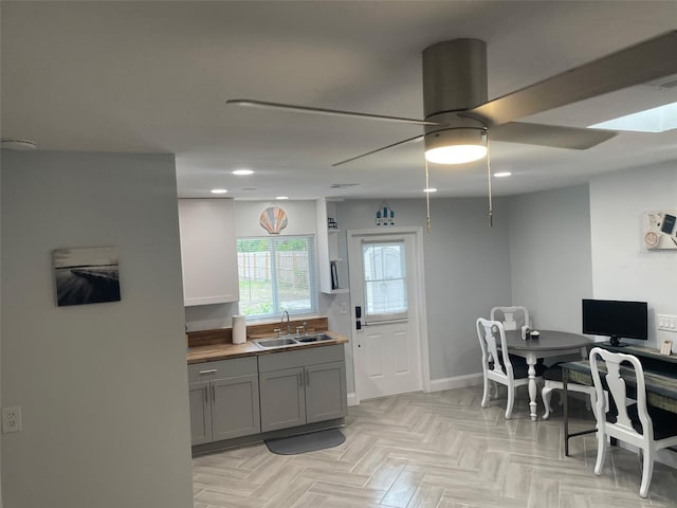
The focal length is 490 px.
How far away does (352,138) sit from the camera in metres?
2.35

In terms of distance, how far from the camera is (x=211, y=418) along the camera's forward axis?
4.59m

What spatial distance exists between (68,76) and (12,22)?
1.14 feet

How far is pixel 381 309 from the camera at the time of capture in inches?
242

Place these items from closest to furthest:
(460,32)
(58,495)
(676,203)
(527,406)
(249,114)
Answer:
(460,32)
(249,114)
(58,495)
(676,203)
(527,406)

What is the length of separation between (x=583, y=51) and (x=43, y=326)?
99.7 inches

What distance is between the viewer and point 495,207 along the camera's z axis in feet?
21.3

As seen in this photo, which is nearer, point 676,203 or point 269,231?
point 676,203

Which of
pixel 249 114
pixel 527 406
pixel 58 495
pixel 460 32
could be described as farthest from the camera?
pixel 527 406

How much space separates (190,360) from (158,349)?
202 centimetres

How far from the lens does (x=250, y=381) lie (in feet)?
15.5

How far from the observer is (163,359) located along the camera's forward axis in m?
2.60

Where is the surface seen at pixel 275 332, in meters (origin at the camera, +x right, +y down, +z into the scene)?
(-0.71, 0.89, 5.48)

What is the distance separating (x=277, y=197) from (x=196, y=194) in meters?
0.98

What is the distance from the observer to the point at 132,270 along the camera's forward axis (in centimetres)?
254

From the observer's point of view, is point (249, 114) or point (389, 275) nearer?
point (249, 114)

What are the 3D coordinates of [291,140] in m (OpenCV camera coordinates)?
(-0.23, -0.55, 2.34)

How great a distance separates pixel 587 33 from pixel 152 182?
211 cm

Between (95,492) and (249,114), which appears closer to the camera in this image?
(249,114)

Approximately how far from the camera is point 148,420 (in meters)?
2.57

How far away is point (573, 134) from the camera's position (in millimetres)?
1401

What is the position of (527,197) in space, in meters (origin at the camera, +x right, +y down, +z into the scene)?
(2.41, -0.72, 6.21)

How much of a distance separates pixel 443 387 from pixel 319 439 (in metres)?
2.13
